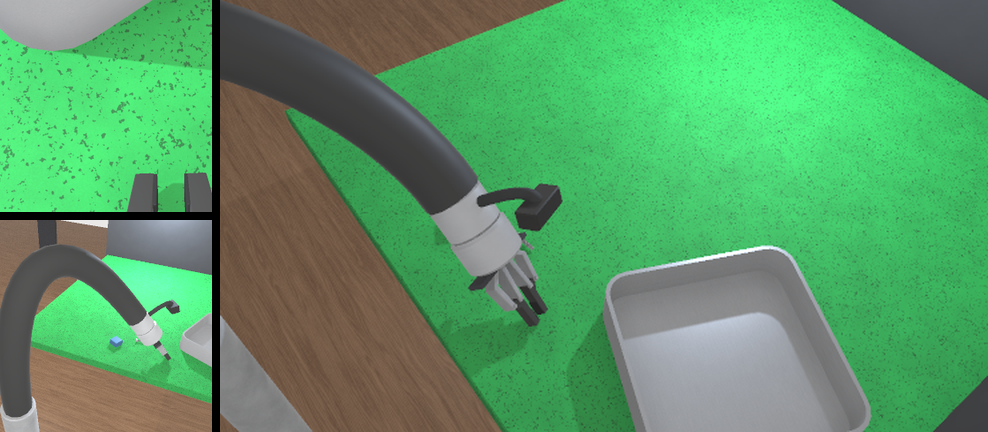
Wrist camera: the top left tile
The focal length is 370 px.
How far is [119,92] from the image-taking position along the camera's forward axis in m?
0.189

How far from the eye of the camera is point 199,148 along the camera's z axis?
0.598ft

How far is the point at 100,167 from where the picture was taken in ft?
0.588

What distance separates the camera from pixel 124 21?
20.0 centimetres

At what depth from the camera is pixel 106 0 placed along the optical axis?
16.8cm

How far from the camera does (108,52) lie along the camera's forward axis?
0.640ft

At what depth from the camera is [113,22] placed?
19.5 cm

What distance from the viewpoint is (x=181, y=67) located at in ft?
0.635
